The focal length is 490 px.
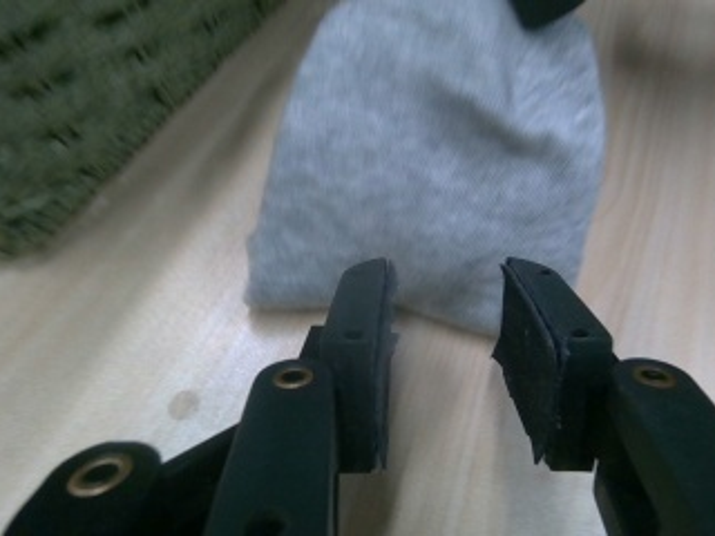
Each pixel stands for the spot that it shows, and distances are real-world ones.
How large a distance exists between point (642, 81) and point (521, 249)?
0.431 feet

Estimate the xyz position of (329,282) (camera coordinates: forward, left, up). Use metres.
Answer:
(0.100, 0.005, -0.003)

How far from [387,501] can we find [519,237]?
0.064 m

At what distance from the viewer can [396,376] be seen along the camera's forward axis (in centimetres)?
11.6

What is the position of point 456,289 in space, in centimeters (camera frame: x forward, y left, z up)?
(10.5, -2.2, -0.5)

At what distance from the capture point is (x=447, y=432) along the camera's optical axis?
11.1 centimetres

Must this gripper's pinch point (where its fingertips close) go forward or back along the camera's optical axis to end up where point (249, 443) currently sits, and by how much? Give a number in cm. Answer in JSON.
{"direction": "back", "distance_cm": 5.5}

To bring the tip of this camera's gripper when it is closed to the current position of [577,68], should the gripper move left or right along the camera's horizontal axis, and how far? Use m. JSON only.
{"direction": "right", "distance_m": 0.027}

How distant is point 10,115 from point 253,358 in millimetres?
70

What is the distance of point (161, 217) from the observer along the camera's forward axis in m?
0.132

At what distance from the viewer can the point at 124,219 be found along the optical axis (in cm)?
13.1

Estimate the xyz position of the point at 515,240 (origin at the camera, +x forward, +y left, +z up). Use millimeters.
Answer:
(104, -35, 6)

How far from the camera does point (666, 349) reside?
126mm

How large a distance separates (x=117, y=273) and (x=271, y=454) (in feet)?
0.281

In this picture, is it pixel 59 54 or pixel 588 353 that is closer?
pixel 588 353

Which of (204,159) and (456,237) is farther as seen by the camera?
(204,159)

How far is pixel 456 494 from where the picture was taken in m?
0.104

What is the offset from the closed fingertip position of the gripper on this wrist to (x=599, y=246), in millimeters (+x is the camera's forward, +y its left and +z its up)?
(29, -54, 14)

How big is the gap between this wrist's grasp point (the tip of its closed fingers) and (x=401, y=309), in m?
0.010

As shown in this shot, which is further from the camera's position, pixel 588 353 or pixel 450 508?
pixel 450 508

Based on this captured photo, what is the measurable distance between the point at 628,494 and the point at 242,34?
168 millimetres

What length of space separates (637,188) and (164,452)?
0.518 ft

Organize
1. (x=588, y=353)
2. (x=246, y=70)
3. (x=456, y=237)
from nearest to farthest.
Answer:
(x=588, y=353) < (x=456, y=237) < (x=246, y=70)

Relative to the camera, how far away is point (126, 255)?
4.95 inches

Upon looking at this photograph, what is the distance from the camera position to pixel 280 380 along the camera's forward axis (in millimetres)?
68

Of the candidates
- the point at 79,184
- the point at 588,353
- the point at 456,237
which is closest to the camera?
the point at 588,353

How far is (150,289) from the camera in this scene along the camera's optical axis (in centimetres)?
12.2
